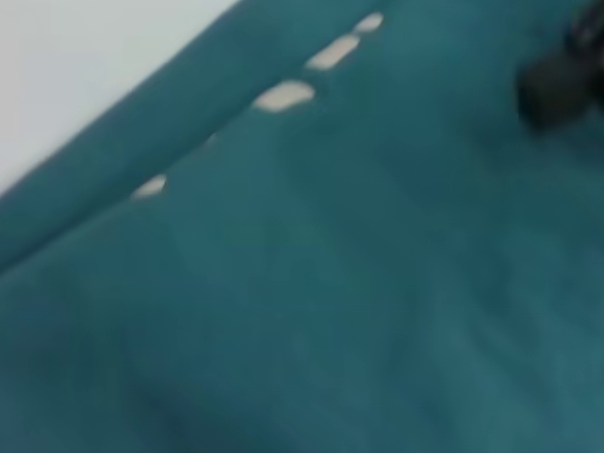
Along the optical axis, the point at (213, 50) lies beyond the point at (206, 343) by ten centimetres.
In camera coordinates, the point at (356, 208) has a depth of thirty-four centimetres.
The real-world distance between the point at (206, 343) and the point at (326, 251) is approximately six centimetres.
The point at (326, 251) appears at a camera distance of thirty-two centimetres.
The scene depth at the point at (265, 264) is thirty centimetres.
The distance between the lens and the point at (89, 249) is twenty-eight centimetres.
